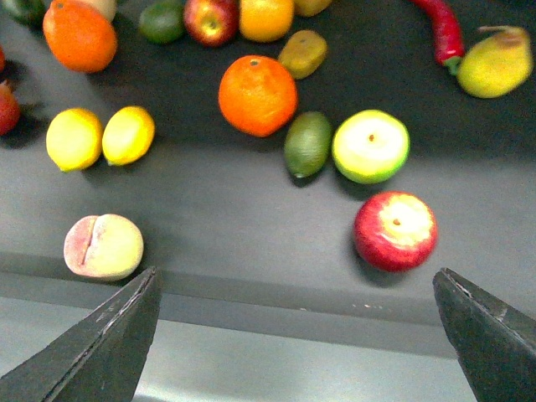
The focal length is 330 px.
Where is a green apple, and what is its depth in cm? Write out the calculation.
Position in the image: (370, 145)
Opposite edges: (342, 174), (397, 120)
Size in the image = √((397 - 342)² + (174 - 120)²) = 77 px
Real size ≈ 8.8 cm
Depth = focal length × real size / size in the image = 330 × 8.8 / 77 = 37.7 cm
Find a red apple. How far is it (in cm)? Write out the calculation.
Position in the image: (394, 231)
Opposite edges: (353, 231), (437, 231)
Size in the image = 437 - 353 = 84 px
Real size ≈ 8.1 cm
Depth = focal length × real size / size in the image = 330 × 8.1 / 84 = 31.8 cm
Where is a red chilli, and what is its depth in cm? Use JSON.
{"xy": [445, 32], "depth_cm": 45.3}
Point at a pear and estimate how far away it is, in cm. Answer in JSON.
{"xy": [495, 62], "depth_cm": 39.8}
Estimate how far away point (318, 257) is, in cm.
38.9
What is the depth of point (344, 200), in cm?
40.7
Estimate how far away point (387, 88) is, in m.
0.47
